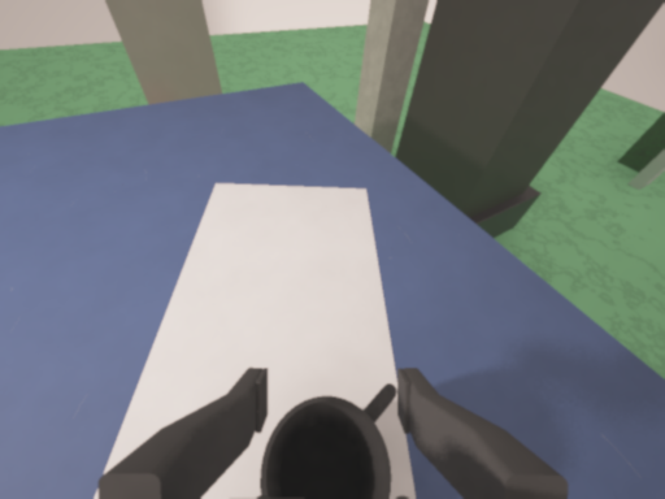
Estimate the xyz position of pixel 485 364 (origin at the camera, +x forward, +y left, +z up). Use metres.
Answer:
(0.278, -0.151, -0.114)

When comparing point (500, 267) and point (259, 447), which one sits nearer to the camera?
point (259, 447)

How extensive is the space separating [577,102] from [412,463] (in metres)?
1.332

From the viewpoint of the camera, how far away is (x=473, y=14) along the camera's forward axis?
2.812 feet

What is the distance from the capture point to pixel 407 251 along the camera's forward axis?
36.6cm

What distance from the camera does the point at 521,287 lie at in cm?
34.1

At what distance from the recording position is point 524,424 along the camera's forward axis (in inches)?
9.71

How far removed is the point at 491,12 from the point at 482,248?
2.798 feet

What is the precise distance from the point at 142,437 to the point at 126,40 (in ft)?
5.868

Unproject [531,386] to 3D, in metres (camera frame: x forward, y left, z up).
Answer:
(0.267, -0.190, -0.131)

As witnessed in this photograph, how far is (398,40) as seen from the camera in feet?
4.059

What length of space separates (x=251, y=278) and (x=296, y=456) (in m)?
0.178

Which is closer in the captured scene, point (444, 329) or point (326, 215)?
point (444, 329)

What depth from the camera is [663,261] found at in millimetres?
1519

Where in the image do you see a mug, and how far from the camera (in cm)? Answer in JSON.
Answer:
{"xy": [329, 451], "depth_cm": 22.1}

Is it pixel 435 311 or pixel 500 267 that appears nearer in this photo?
pixel 435 311

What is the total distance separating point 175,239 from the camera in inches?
13.91

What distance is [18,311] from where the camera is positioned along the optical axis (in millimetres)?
281
